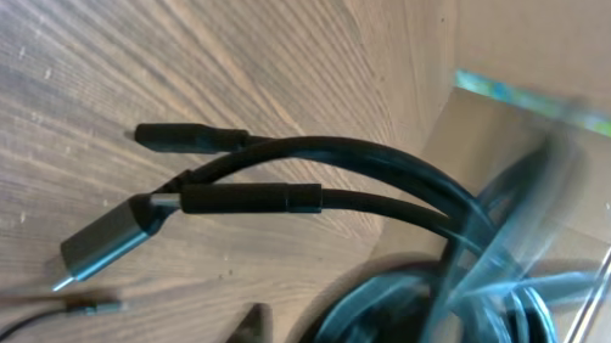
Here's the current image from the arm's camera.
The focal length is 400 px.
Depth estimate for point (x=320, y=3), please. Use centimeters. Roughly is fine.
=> Point (x=320, y=3) sits about 33 cm away.
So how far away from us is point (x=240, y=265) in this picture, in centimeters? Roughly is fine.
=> It's roughly 39 cm from the lens.
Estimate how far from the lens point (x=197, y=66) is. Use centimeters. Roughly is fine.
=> I'd estimate 24 cm.
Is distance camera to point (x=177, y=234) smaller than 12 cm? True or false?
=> false
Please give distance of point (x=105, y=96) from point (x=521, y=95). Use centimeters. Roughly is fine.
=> I get 92 cm.
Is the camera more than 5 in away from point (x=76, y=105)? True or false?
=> true
